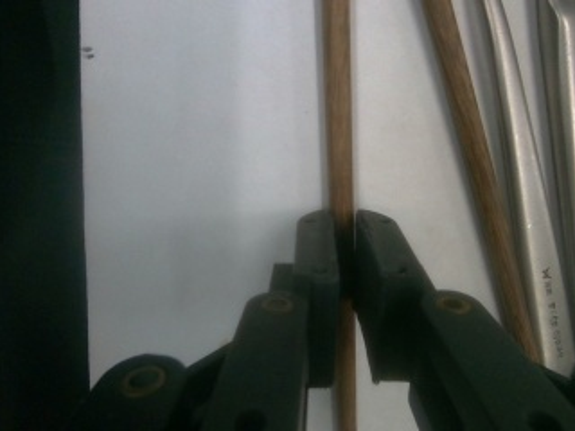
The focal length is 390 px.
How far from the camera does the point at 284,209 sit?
4.25 inches

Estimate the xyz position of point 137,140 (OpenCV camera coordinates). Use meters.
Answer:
(-0.039, -0.019, 0.104)

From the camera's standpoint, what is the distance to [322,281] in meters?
0.069

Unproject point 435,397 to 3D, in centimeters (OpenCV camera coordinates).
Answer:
(2.3, 2.9, 6.0)

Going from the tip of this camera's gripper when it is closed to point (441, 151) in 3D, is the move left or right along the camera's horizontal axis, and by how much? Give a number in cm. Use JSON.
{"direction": "right", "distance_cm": 2.8}

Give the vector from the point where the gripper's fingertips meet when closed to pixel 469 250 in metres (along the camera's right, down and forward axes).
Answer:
(0.039, 0.004, 0.000)

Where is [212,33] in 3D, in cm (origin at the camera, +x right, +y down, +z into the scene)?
(-1.9, -4.7, 10.1)

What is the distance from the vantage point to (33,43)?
0.439ft

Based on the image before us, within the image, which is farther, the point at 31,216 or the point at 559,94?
the point at 31,216

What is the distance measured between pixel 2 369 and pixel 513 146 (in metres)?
0.188

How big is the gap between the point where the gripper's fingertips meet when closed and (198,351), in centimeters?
5.2

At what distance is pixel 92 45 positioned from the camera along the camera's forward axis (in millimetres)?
100

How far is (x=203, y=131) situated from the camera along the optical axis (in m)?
0.104

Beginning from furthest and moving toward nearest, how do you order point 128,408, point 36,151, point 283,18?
1. point 36,151
2. point 283,18
3. point 128,408

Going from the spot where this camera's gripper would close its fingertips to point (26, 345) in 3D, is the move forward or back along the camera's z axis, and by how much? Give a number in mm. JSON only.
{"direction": "forward", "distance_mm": 33}

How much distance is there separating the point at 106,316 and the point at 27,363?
60 mm

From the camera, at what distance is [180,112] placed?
0.103 meters

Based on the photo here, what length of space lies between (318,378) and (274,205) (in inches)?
1.93

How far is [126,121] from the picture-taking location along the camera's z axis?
10.3cm

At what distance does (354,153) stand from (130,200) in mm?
62

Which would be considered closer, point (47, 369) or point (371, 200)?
point (371, 200)

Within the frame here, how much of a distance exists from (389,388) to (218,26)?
4.18 inches

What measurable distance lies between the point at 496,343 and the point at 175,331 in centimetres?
8.5

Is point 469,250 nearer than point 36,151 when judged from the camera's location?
Yes

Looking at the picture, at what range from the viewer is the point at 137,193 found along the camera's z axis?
0.106m

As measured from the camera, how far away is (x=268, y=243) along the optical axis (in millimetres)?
109

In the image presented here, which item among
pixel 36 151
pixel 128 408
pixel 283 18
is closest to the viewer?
pixel 128 408
